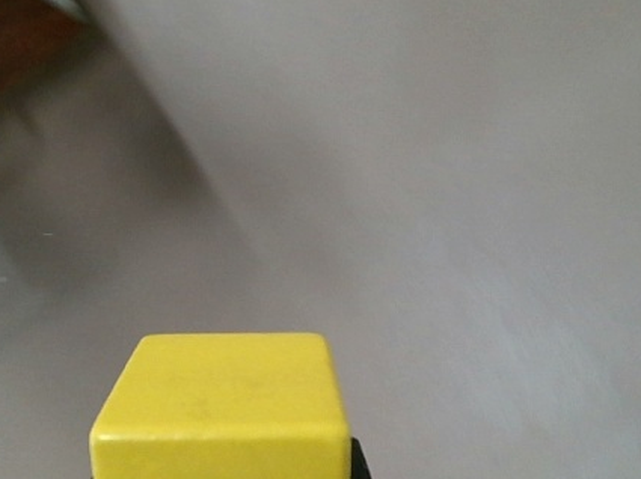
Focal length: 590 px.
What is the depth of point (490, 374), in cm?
42.0
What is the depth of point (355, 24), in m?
0.42
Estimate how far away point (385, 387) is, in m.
0.43
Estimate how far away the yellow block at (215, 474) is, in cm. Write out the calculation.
Real size: about 4.9 cm
Endpoints: (94, 474), (349, 474)
Size in pixels = 349 - 94 = 255 px
Depth = focal length * real size / size in pixels = 590 * 4.9 / 255 = 11.3 cm
